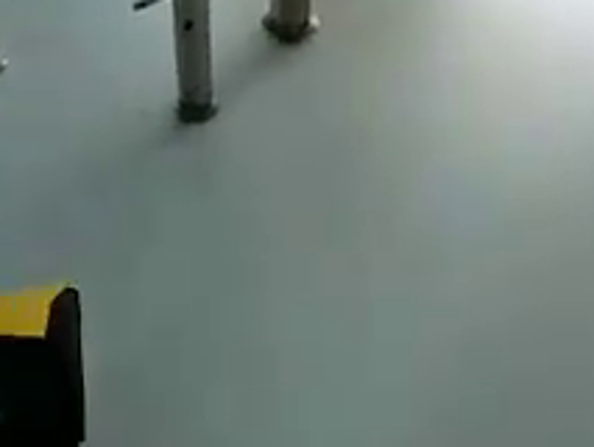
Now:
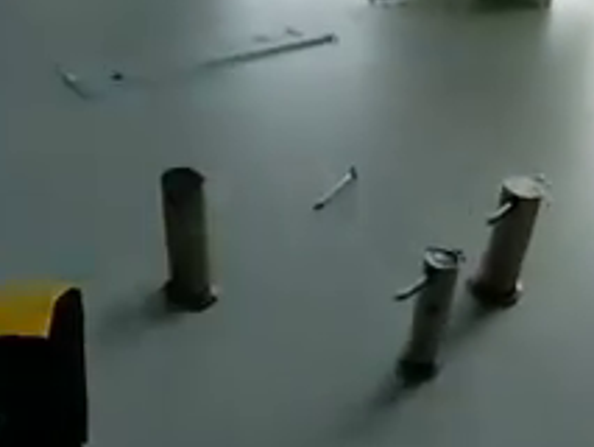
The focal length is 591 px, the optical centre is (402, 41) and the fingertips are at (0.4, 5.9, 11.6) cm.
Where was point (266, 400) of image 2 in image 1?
[41, 152]
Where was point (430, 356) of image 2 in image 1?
[205, 88]
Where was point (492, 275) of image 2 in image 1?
[282, 11]
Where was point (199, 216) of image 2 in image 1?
out of view
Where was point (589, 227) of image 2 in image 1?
out of view
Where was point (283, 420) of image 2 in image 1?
[55, 168]
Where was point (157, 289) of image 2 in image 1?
out of view
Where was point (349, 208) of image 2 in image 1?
out of view
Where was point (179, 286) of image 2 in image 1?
out of view
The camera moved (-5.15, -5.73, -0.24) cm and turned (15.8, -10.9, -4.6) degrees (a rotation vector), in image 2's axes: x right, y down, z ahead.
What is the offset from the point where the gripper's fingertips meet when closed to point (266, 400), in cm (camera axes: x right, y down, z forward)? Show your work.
In image 1: (41, 152)
Lens distortion: too large to triangulate
Estimated depth ≈ 19.7 cm
Right of the camera ≈ -5.4 cm
Down from the camera ≈ 14.1 cm
Offset = (right, down, depth) − fingertips = (-5.4, 14.1, 19.7) − (0.4, 5.9, 11.6) = (-5.8, 8.2, 8.1) cm
Between the fingers? no
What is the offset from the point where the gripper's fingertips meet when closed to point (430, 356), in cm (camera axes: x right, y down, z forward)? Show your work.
In image 1: (205, 88)
Lens distortion: too large to triangulate
Estimated depth ≈ 22.1 cm
Right of the camera ≈ 1.2 cm
Down from the camera ≈ 13.1 cm
Offset = (right, down, depth) − fingertips = (1.2, 13.1, 22.1) − (0.4, 5.9, 11.6) = (0.8, 7.2, 10.5) cm
Between the fingers? no
